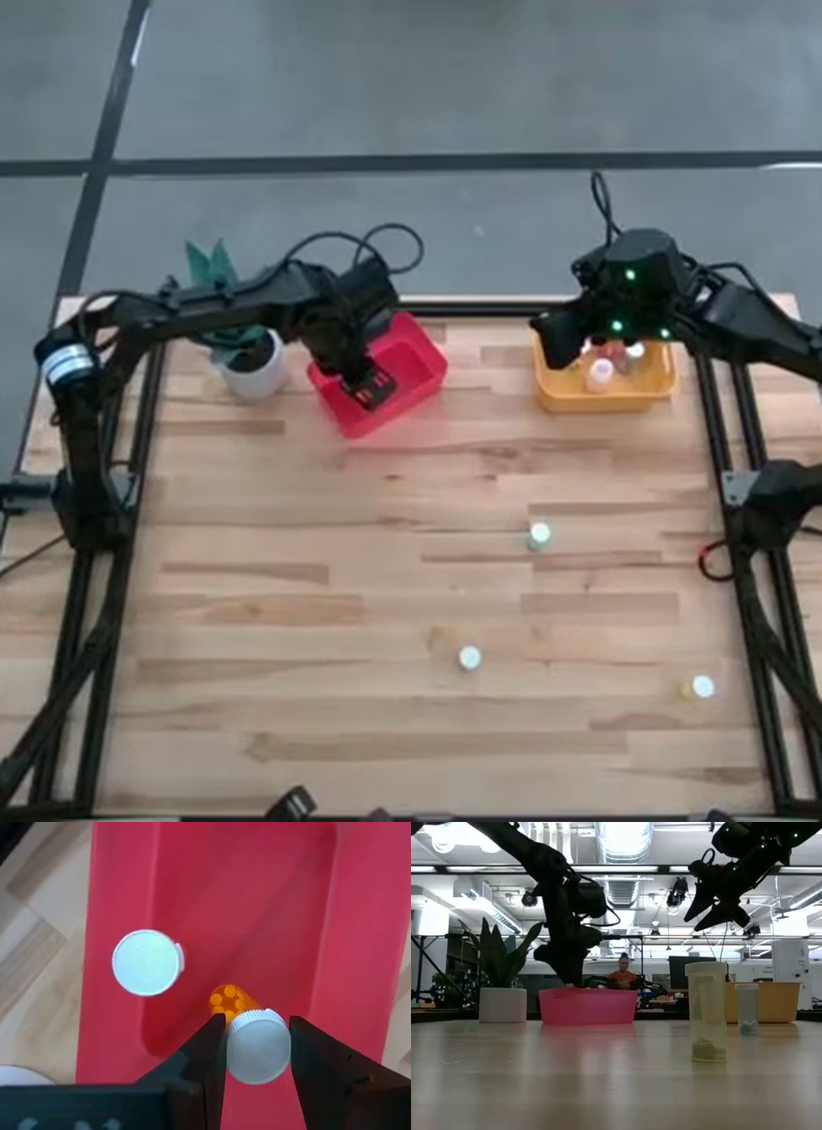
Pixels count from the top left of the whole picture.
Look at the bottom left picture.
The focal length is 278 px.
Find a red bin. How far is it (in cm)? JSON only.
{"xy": [367, 950], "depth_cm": 13.7}
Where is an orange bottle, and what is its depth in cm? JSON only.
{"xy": [251, 1039], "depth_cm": 9.6}
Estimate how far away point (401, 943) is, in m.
0.12
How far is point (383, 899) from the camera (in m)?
0.13
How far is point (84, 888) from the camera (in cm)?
16.1
